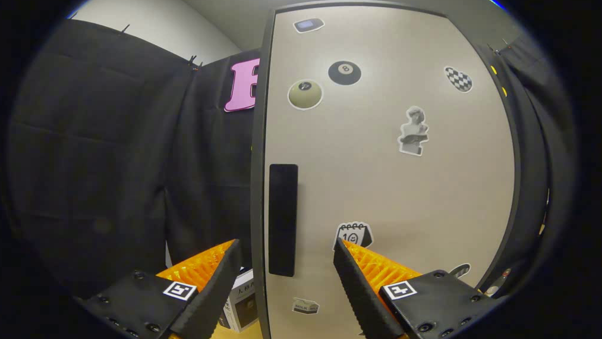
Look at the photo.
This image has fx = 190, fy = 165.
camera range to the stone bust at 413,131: 193 millimeters
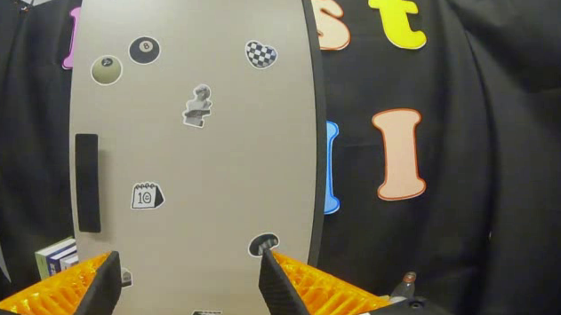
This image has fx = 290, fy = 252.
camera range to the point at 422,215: 824 millimeters
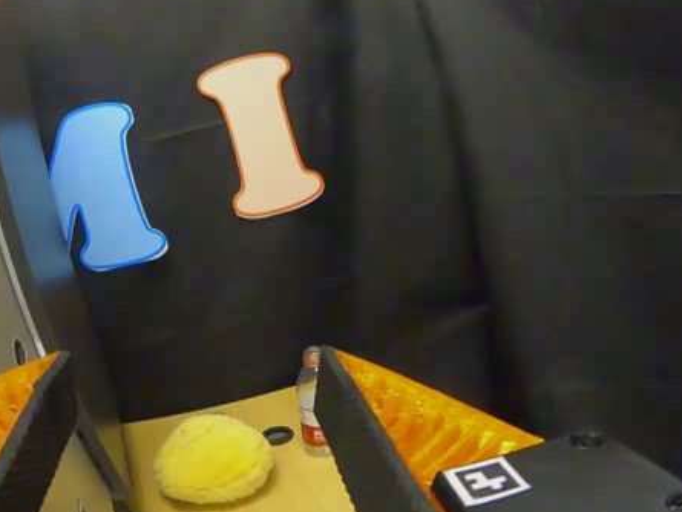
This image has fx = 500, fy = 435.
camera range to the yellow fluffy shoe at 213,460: 581 millimeters
